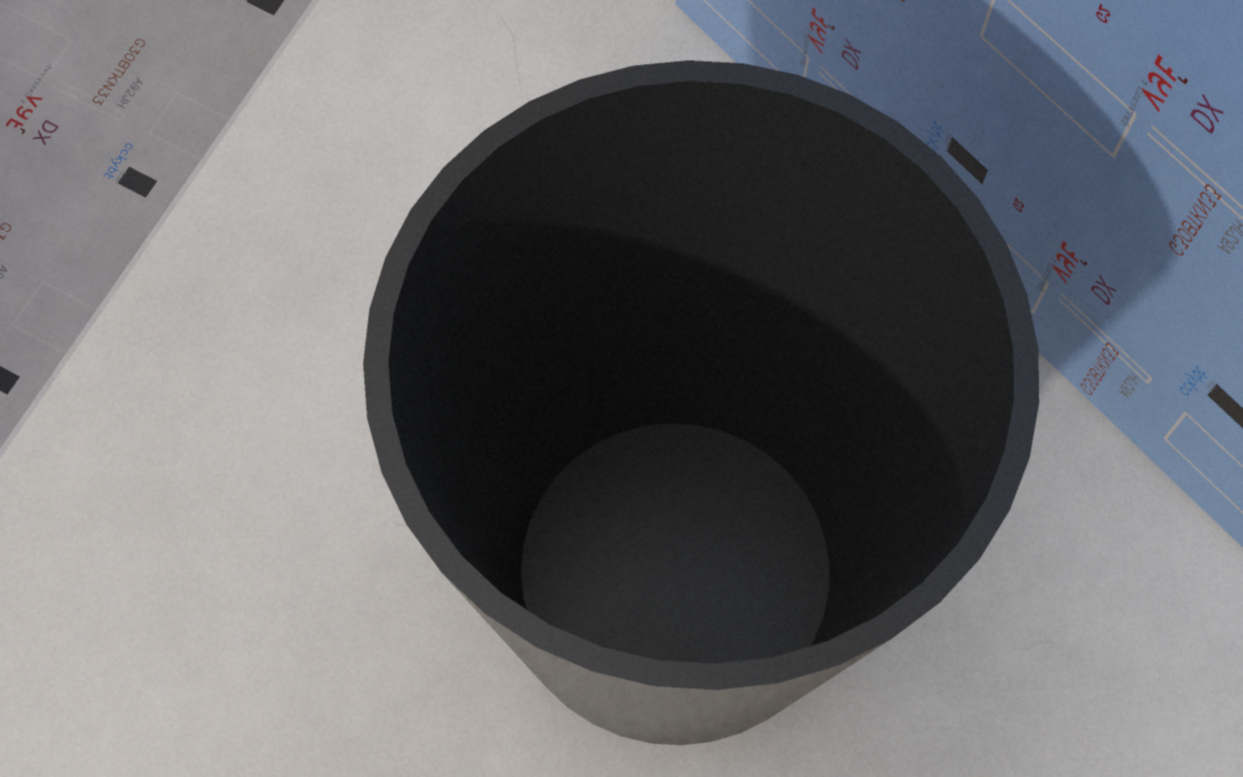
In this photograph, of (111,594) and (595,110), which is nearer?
(595,110)

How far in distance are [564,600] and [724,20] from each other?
0.355 ft

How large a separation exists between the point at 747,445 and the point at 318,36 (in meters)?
0.11

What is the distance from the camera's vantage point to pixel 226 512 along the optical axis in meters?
0.33

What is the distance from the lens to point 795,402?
0.31m

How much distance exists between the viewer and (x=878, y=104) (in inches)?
12.78

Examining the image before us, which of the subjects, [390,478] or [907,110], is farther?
[907,110]

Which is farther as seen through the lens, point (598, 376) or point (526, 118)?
point (598, 376)

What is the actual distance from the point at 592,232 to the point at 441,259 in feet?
0.10

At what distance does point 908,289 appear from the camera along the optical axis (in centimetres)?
26.2

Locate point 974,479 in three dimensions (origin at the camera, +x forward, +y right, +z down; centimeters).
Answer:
(24.1, 4.3, 1.1)

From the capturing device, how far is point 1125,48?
0.846 ft

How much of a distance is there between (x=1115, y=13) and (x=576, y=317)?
0.288 ft

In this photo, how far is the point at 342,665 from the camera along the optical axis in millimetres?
319

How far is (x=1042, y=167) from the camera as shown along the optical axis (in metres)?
0.30

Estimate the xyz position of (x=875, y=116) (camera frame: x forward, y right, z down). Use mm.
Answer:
(246, 32, -34)

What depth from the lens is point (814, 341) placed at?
291mm

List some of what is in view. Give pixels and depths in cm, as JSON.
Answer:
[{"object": "cup", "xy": [699, 388], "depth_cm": 31.8}]
